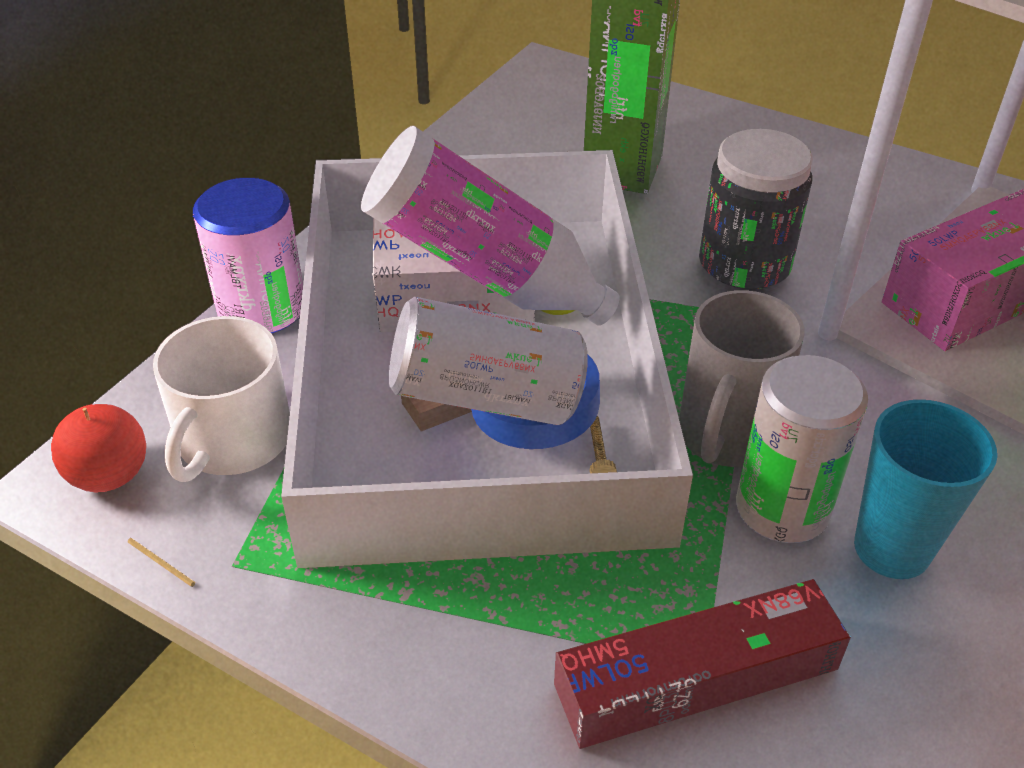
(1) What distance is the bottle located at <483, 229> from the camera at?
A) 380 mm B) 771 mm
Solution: B
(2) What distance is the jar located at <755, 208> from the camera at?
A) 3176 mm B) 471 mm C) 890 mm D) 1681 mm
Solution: C
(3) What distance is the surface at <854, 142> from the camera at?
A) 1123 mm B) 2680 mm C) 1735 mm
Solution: A
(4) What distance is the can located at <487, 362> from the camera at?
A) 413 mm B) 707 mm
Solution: B
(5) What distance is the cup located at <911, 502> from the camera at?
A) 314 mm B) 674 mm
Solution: B
